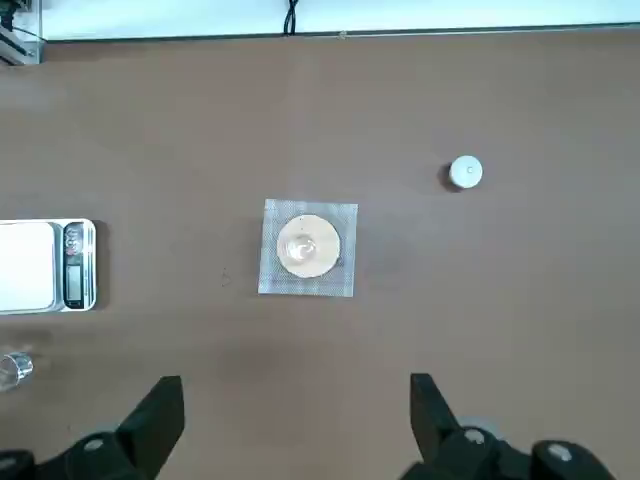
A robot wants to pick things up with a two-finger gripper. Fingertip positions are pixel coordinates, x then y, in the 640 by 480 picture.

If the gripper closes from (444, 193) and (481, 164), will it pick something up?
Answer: Yes

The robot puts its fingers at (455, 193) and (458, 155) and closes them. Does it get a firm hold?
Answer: Yes

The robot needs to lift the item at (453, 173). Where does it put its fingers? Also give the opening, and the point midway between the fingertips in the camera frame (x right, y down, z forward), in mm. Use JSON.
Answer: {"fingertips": [[449, 156], [470, 193]], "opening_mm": 70, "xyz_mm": [230, -111, 640]}

